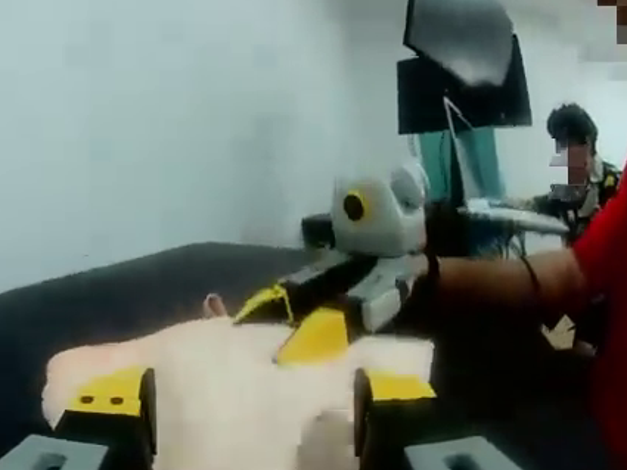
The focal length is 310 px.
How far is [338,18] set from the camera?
1.592 metres

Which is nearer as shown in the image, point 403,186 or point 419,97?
point 403,186

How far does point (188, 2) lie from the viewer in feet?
1.931

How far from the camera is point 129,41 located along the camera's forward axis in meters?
0.464

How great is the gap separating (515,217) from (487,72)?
1.346 ft

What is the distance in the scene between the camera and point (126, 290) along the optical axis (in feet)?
1.179

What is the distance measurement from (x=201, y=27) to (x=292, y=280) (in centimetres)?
75.2

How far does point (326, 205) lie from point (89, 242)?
3.920 feet

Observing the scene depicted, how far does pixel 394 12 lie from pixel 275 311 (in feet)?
7.657

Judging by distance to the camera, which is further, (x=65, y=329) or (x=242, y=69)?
(x=242, y=69)

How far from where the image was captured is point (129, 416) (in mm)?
66

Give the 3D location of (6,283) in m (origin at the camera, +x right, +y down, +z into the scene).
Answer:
(-0.450, 0.076, 0.291)

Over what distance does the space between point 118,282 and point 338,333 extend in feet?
1.202

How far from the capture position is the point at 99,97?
1.417 feet

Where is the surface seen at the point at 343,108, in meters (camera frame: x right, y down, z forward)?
(0.184, -0.706, 1.653)

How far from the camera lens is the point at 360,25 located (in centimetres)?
179.9

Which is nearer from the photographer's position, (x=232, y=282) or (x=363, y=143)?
(x=232, y=282)

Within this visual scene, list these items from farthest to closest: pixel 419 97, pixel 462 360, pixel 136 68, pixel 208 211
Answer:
pixel 419 97, pixel 208 211, pixel 136 68, pixel 462 360

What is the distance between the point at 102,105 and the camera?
44.1 centimetres

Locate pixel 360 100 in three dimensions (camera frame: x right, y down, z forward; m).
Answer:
(0.343, -0.894, 1.957)

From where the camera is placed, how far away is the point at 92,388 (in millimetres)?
73

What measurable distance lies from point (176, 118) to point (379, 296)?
2.083 ft

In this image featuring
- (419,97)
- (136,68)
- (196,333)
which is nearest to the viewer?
(196,333)
